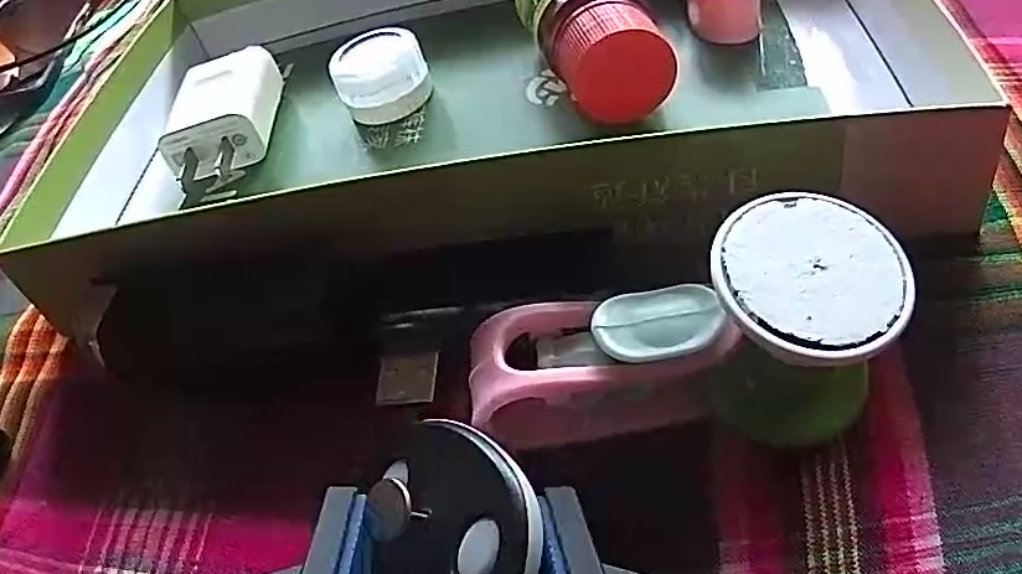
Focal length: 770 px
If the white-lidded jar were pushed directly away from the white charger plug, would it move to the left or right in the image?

right

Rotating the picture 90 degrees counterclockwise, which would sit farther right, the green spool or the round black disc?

the round black disc

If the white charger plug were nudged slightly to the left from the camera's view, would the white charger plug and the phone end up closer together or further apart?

closer together

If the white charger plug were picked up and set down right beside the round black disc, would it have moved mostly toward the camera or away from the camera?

toward the camera

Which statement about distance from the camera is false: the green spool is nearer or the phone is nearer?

the phone is nearer

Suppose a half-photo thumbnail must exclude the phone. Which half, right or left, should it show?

right

